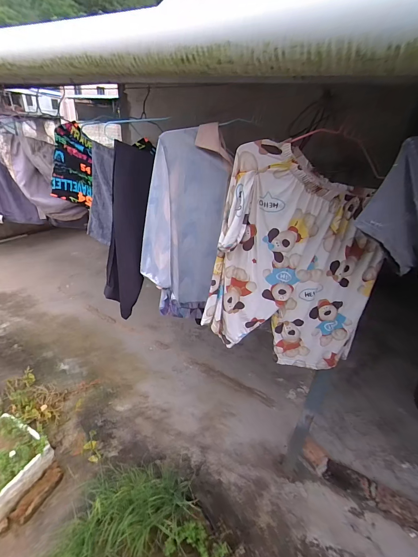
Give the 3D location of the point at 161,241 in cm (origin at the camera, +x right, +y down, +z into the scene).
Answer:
(-13.9, -10.7, 79.4)

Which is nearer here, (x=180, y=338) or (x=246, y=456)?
(x=246, y=456)

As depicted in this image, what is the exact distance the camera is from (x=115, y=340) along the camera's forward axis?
7.281 feet

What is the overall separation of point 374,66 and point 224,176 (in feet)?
1.31

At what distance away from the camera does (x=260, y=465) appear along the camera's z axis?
1489 millimetres

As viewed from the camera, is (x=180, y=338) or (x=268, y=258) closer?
(x=268, y=258)

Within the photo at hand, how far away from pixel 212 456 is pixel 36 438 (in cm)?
89.3

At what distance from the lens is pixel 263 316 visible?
843 millimetres

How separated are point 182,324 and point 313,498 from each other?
1485 millimetres

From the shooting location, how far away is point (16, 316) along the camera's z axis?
2.41 meters

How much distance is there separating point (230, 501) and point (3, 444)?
1.15m

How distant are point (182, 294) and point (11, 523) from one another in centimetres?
128.1

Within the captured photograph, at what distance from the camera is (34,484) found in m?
1.27

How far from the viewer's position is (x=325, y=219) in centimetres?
68.0

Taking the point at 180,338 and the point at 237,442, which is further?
the point at 180,338

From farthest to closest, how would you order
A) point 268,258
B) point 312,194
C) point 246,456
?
point 246,456
point 268,258
point 312,194

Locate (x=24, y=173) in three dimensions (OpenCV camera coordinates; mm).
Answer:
(-689, -395, 1027)

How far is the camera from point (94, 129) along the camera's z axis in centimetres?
91.9

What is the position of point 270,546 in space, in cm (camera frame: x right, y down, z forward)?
(27.3, 118.8, 121.4)

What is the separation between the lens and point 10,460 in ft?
4.01

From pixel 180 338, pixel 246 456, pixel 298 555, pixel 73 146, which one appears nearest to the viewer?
pixel 73 146

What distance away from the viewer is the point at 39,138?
1044mm

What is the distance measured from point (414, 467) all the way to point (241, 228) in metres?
1.86
